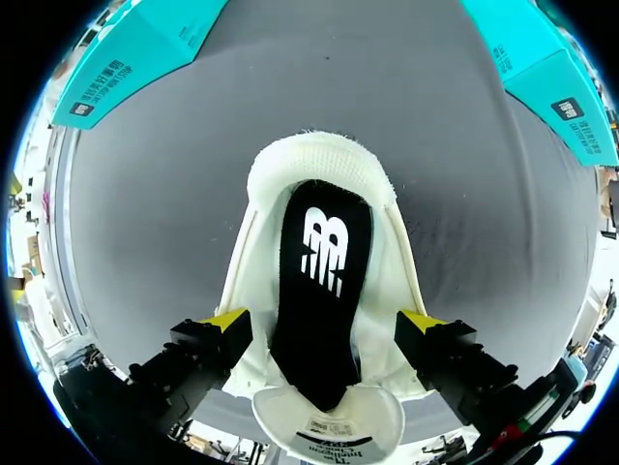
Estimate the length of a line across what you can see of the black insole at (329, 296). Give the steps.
Actual span ≈ 5.5 cm
Edges: (280, 292), (358, 299)
Apparent span = sqrt((358 - 280)^2 + (299 - 292)^2) = 78 px
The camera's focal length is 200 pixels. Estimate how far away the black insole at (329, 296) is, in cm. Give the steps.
Depth = focal length * actual span / apparent span = 200 * 5.5 / 78 = 14.1 cm
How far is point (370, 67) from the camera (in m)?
0.142
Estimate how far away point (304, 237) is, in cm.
12.9
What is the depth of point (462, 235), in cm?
16.7
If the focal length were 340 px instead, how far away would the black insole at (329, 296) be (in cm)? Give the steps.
Depth = focal length * actual span / apparent span = 340 * 5.5 / 78 = 24.0 cm
